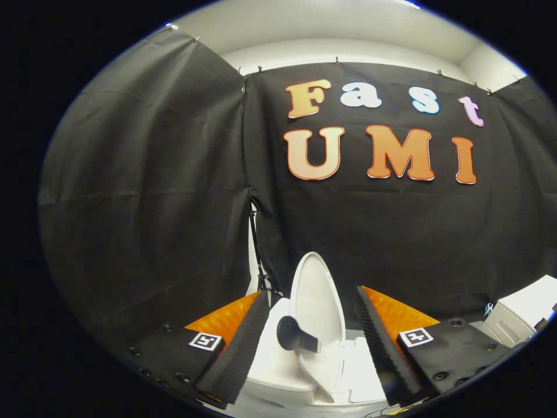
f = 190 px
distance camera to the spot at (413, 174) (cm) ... 82.9
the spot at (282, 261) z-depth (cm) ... 138.0
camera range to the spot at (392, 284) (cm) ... 96.9
